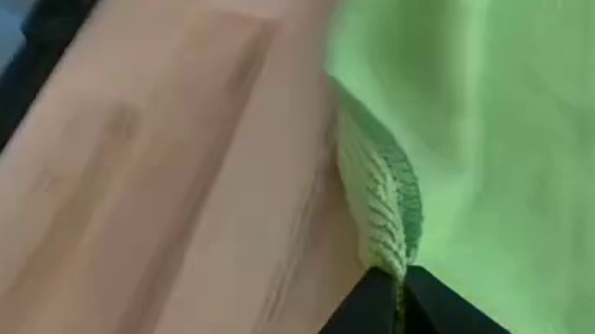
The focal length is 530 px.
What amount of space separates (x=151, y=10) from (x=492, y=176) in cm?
19.6

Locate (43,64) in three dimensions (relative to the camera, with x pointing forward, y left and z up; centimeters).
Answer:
(27.7, 12.4, 5.0)

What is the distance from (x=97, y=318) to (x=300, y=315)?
82 mm

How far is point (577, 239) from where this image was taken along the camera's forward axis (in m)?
0.211

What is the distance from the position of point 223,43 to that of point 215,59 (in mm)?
11

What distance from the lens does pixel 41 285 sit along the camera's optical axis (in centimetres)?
22.6

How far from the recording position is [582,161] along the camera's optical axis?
227 millimetres

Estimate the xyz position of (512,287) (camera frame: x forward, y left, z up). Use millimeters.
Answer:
(204, -86, -48)

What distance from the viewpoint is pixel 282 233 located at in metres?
0.232

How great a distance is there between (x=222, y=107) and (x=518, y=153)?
14.0 centimetres

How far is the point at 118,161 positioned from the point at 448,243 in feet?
0.499

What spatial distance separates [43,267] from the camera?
0.752 feet

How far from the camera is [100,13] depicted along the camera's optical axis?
0.964 ft

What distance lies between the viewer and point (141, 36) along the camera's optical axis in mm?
287

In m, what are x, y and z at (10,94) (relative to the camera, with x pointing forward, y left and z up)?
(0.270, 0.137, 0.035)

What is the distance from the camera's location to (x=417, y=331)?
0.269 feet

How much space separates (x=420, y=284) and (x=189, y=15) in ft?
0.776

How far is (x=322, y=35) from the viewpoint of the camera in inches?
11.15
